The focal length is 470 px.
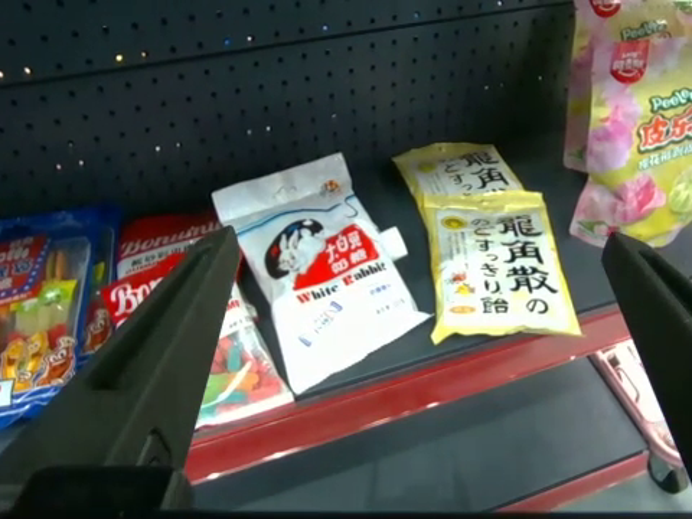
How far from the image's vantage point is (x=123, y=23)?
43.2 cm

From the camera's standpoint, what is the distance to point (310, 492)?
0.70 metres

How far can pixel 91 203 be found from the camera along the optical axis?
536mm

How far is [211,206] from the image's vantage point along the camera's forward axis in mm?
572

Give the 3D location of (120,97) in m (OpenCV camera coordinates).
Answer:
(-0.211, -0.153, 0.471)

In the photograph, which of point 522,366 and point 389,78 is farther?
point 389,78

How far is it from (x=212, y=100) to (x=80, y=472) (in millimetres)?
478

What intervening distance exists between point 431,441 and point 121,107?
2.038ft

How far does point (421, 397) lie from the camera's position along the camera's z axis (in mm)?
414

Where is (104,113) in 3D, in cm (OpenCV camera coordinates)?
(-22.8, -14.0, 47.8)

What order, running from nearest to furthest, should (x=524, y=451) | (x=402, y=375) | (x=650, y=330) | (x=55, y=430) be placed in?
(x=55, y=430) < (x=650, y=330) < (x=402, y=375) < (x=524, y=451)

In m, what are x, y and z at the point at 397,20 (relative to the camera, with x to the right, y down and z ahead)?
(0.054, -0.244, 0.486)

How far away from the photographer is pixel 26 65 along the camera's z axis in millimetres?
437

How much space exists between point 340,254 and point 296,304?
0.06m

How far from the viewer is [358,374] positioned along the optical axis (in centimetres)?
39.9

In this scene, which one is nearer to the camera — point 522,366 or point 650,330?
point 650,330

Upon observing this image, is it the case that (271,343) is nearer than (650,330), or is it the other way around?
(650,330)

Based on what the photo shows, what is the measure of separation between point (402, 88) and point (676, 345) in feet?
1.62

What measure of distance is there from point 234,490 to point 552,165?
64.3cm

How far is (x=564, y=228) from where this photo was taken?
1.654 ft

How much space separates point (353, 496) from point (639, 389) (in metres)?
0.50

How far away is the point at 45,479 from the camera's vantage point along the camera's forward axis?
0.06 meters

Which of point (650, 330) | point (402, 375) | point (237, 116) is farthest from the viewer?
point (237, 116)
